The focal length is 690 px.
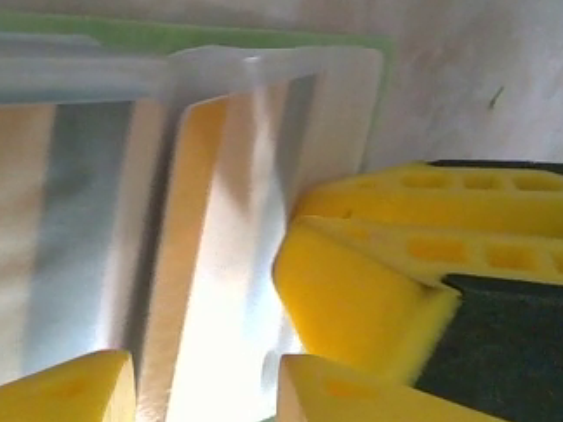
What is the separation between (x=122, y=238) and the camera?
0.114 meters

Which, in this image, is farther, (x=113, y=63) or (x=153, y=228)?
(x=153, y=228)

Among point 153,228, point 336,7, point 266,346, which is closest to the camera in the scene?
point 153,228

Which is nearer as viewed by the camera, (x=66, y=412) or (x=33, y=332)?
(x=66, y=412)

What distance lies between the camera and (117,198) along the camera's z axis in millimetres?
109

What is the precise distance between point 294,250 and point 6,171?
6.2cm

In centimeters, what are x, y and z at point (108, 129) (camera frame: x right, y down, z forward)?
(-2.6, -1.2, 10.1)

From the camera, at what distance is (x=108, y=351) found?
0.295ft

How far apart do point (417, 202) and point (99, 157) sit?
0.075 meters

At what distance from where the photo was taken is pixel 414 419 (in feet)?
0.249

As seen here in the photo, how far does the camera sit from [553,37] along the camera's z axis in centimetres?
25.1

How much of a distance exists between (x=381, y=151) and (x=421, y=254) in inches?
2.41

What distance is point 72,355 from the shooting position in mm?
115

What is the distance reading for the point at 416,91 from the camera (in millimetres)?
185

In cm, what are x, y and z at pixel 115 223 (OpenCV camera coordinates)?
(-2.7, 0.2, 11.1)

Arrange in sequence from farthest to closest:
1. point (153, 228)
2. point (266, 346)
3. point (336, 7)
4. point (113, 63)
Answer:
point (266, 346) > point (336, 7) > point (153, 228) > point (113, 63)

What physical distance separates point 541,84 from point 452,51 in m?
0.083

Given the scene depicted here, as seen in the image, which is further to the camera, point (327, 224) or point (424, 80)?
point (424, 80)

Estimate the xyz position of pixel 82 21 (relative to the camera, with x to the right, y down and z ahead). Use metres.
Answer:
(-0.029, -0.027, 0.094)

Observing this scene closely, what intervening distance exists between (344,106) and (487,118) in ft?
0.297

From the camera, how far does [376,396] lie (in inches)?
3.17

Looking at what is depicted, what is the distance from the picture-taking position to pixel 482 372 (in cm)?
11.3

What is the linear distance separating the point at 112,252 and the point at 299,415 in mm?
47
